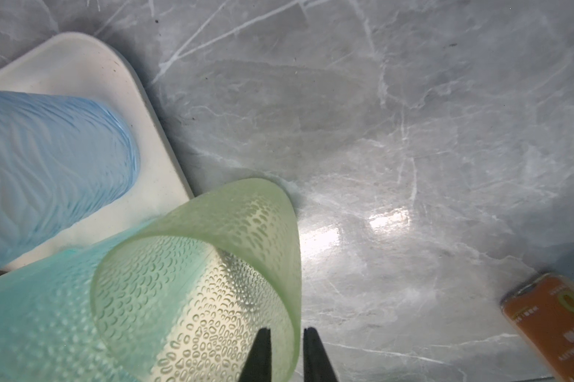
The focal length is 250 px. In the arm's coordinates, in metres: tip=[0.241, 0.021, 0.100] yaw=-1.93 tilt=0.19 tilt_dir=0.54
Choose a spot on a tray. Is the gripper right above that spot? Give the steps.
Tray: at (75, 66)
Going straight down, the gripper lands at: (288, 340)
Gap right in the picture: about -0.145 m
Gap up in the picture: about 0.099 m
Picture right, in the arm's axes = (cos(yaw), sin(yaw)) = (cos(-1.93), sin(-1.93)) = (-0.352, -0.936)
Picture up, in the arm's axes = (-sin(yaw), cos(yaw)) = (0.936, -0.352)
Move = gap right * picture right + gap up * picture up = -0.145 * (-0.352, -0.936) + 0.099 * (0.936, -0.352) = (0.144, 0.101) m
Goal = tip + move = (0.241, 0.021) + (0.144, 0.101) = (0.385, 0.122) m
Distance to move = sqrt(0.144^2 + 0.101^2) = 0.176 m
Lined up (within 0.02 m)? 0.176 >= 0.02, so no
